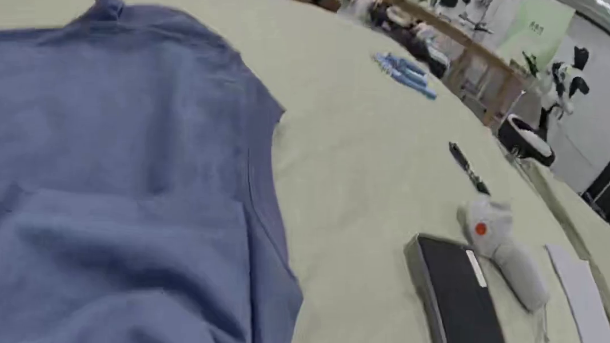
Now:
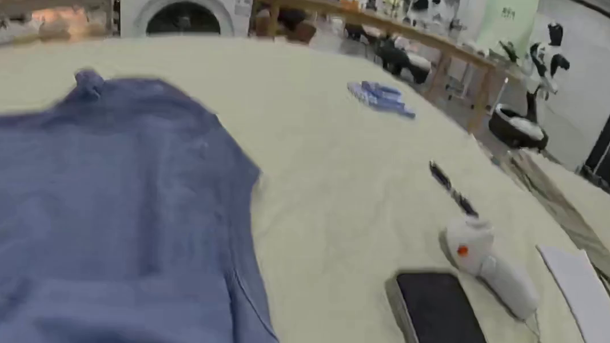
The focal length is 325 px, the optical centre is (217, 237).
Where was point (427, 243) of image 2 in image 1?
[446, 217]
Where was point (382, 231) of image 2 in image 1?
[403, 194]
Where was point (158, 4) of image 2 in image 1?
out of view
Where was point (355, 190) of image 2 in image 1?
[377, 150]
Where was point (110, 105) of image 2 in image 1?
[128, 27]
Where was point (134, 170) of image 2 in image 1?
[149, 92]
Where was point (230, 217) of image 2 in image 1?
[250, 150]
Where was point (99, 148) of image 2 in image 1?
[113, 67]
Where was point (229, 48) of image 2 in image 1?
out of view
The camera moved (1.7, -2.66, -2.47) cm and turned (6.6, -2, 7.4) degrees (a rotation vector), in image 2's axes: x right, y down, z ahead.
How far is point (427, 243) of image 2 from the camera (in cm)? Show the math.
Match in image 1: (446, 217)
Lens distortion: too large to triangulate
Depth ~ 29.7 cm
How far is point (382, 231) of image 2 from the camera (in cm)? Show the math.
Match in image 1: (403, 194)
Lens distortion: too large to triangulate
Depth ~ 30.3 cm
